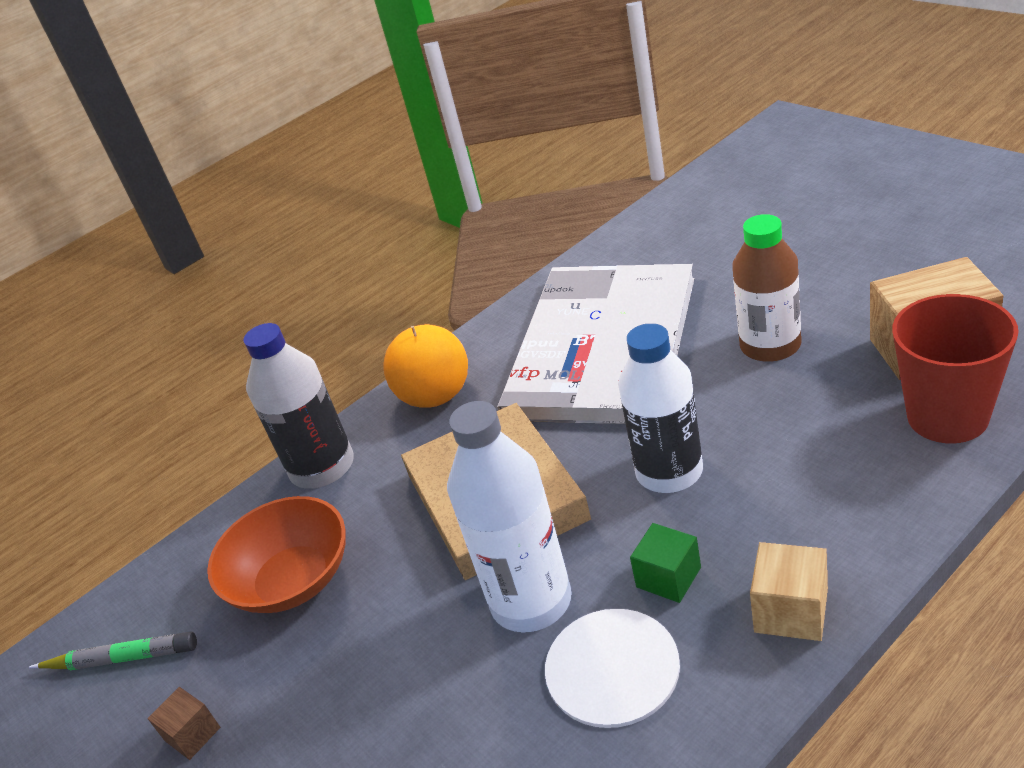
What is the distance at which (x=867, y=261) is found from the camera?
97.5 centimetres

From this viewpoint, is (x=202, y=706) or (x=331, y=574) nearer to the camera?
(x=202, y=706)

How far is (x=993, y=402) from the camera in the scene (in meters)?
0.76

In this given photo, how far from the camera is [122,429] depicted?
103.29 inches

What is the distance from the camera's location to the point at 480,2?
168.96 inches

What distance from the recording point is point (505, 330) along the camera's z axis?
3.323 ft

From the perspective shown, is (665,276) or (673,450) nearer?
(673,450)

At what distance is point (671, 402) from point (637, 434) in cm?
4.3

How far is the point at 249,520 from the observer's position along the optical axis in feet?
2.75

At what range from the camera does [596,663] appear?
0.70 meters

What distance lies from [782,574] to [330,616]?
0.34 metres

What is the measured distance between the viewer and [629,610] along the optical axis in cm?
72.4

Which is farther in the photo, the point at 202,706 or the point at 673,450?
the point at 673,450

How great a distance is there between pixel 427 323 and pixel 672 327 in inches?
71.00

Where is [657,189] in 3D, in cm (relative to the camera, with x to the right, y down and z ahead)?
(16.1, -21.6, 115.4)

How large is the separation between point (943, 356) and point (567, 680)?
38.6cm

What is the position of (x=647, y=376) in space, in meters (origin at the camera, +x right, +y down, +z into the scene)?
(0.097, -0.005, 0.744)
